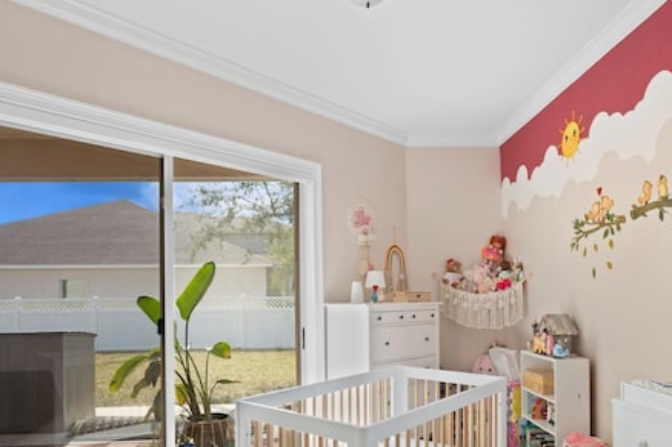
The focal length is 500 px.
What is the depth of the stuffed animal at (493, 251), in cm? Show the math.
Endpoints: (495, 233), (495, 273)
True size ≈ 31.7 cm
Apparent size = 273 - 233 = 40 px
Distance = focal length · true size / apparent size = 500 · 31.7 / 40 = 396.2 cm
